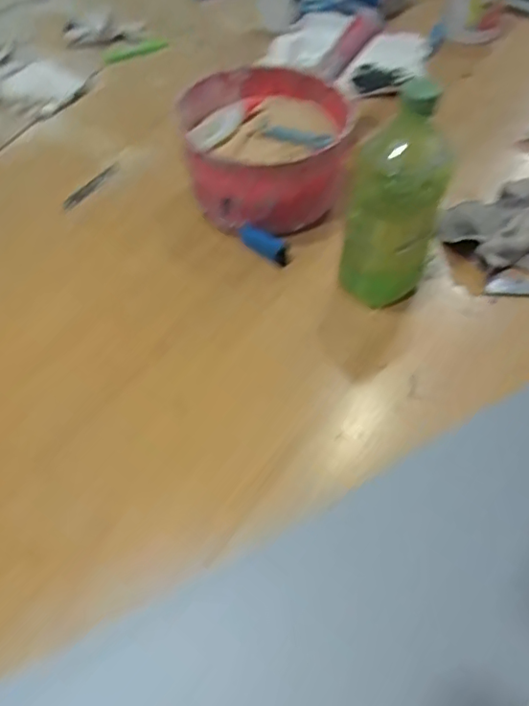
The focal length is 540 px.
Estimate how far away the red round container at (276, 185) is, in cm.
63.0
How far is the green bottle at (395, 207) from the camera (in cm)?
49.4
